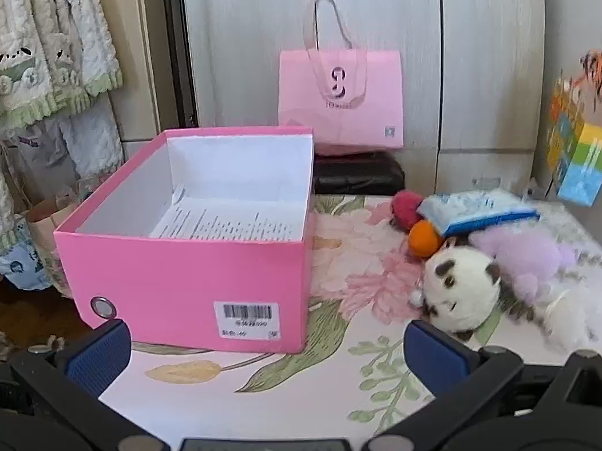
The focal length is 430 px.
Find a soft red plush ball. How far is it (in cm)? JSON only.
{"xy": [406, 202], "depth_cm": 49.1}
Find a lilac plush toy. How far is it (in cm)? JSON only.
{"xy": [530, 256], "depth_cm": 34.3}
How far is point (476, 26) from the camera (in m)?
0.99
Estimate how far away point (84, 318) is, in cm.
36.0
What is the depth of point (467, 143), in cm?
115.6
